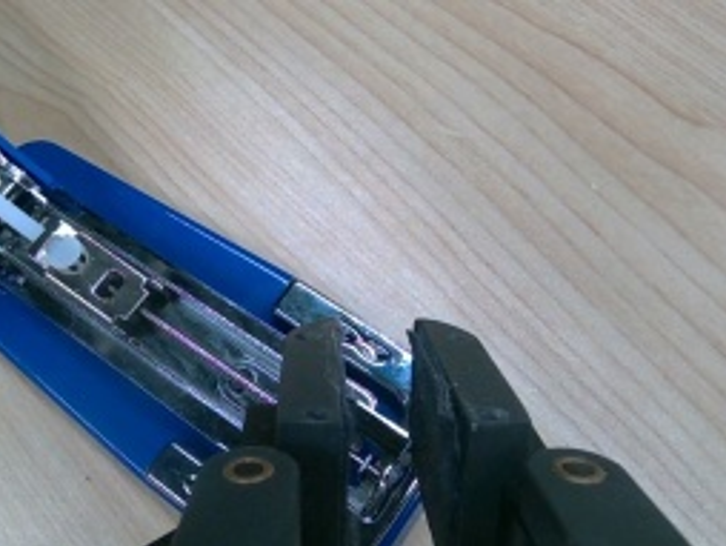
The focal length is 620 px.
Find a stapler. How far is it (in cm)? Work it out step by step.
Position in the image: (138, 313)
Edges: (5, 355), (120, 181)
Size in pixels = sqrt((120 - 5)^2 + (355 - 181)^2) = 209 px
Actual size ≈ 5.2 cm
Depth = focal length * actual size / size in pixels = 620 * 5.2 / 209 = 15.4 cm
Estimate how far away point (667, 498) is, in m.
0.134
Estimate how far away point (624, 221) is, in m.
0.154
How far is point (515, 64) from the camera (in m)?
0.170
